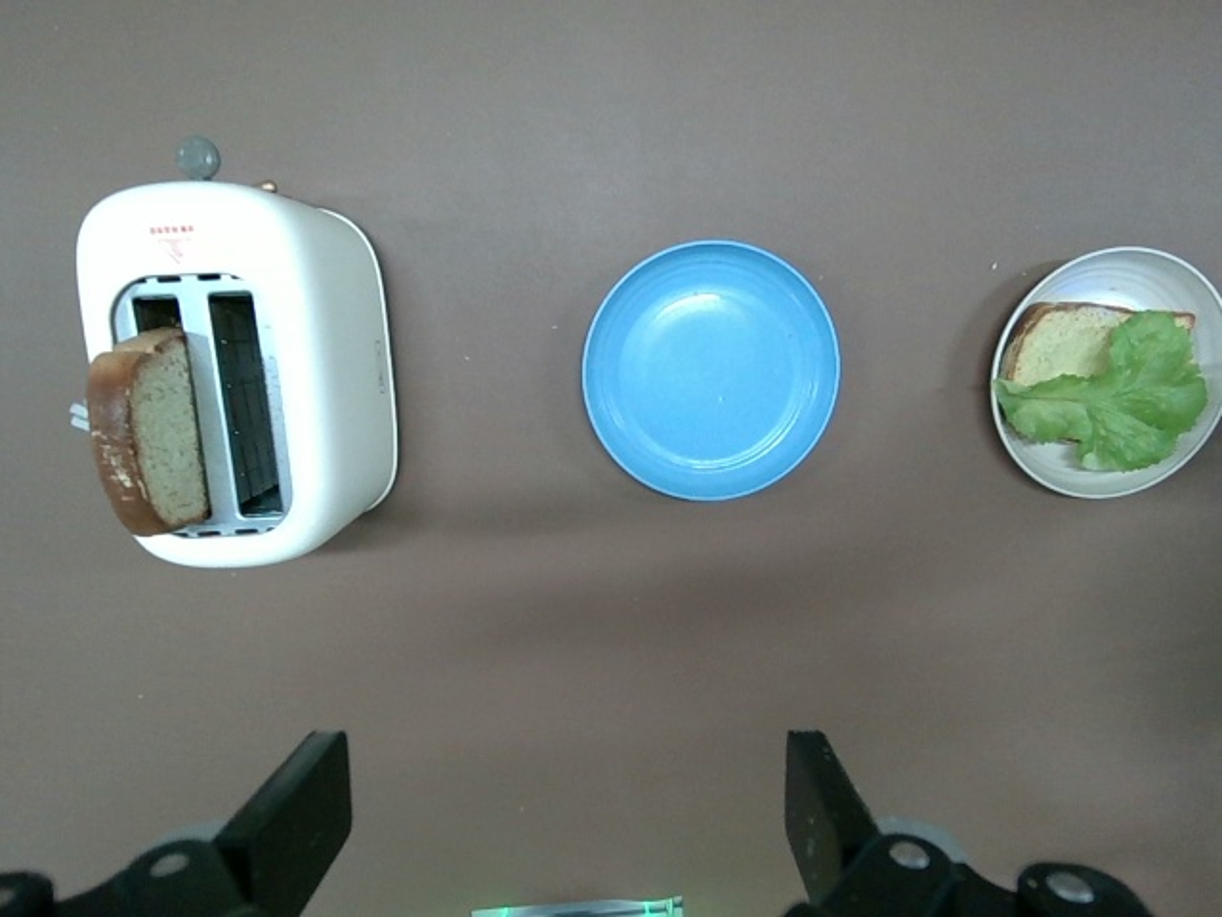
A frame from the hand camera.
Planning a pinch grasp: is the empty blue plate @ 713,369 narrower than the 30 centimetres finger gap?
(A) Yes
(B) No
(A)
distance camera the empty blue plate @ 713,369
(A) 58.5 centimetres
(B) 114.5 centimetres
(A)
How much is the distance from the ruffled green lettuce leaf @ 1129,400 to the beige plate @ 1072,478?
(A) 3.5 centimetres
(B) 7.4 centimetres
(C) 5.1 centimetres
(B)
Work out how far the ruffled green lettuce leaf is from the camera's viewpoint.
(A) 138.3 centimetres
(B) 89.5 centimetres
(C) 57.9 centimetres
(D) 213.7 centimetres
(C)
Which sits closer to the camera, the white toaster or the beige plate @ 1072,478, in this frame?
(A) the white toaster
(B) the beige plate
(A)
